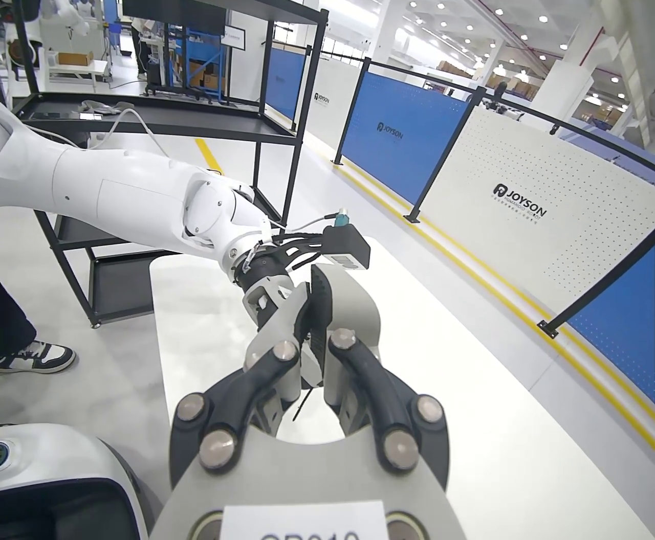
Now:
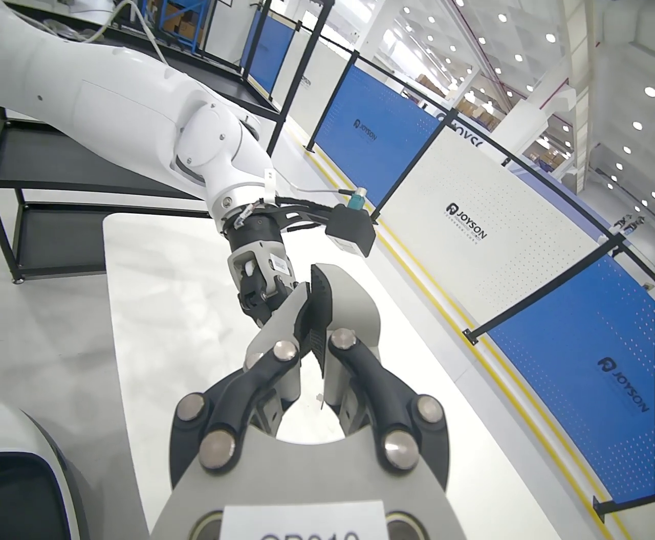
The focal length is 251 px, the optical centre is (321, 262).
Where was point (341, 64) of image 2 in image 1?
[355, 74]
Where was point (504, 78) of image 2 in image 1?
[533, 43]
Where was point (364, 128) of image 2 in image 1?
[388, 129]
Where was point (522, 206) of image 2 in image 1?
[582, 172]
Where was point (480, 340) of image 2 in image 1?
[561, 331]
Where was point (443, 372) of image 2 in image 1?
[510, 375]
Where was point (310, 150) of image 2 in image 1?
[338, 163]
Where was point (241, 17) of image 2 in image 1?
[255, 57]
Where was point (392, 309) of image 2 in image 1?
[439, 311]
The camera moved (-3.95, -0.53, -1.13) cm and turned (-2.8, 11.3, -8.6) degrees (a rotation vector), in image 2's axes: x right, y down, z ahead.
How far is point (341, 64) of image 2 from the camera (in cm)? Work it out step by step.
Same point in image 1: (355, 74)
Lens distortion: too large to triangulate
Depth: about 207.4 cm
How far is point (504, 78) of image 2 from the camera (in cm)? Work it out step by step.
Same point in image 1: (533, 43)
Lens distortion: too large to triangulate
Depth: about 510.7 cm
